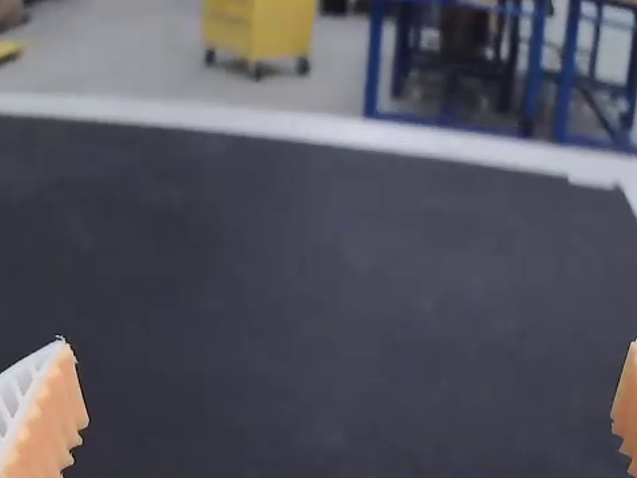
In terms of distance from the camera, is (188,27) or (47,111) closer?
(47,111)

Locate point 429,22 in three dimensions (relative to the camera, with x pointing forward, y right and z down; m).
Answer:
(4.386, 0.683, -1.358)

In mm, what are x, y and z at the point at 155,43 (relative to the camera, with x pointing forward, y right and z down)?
(5149, -1209, -1446)

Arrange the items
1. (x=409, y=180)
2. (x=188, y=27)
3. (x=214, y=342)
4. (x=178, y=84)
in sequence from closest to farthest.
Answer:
(x=214, y=342), (x=409, y=180), (x=178, y=84), (x=188, y=27)

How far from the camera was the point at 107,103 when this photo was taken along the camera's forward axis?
1.18 m

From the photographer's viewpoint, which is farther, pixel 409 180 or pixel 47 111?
pixel 47 111

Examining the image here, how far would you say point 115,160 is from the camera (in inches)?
35.83

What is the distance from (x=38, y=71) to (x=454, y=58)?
271.2 cm

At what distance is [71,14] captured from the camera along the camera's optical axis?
20.050ft

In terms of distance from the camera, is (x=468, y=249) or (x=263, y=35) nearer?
(x=468, y=249)

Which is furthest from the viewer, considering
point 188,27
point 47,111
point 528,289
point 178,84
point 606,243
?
point 188,27

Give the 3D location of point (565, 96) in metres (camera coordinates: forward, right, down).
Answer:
(2.980, 1.061, -0.619)

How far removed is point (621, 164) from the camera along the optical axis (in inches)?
41.80

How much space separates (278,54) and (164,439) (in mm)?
4218

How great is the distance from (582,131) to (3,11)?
15.873ft

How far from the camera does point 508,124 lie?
3.53m

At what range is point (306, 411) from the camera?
0.47 metres

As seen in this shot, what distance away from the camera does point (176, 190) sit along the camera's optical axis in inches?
32.60

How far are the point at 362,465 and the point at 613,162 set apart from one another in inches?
32.03

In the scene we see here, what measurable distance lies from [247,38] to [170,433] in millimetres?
4130

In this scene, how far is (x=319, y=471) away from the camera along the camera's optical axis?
42.2 centimetres

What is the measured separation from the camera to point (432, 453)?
444 mm

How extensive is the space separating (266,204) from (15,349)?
361 mm
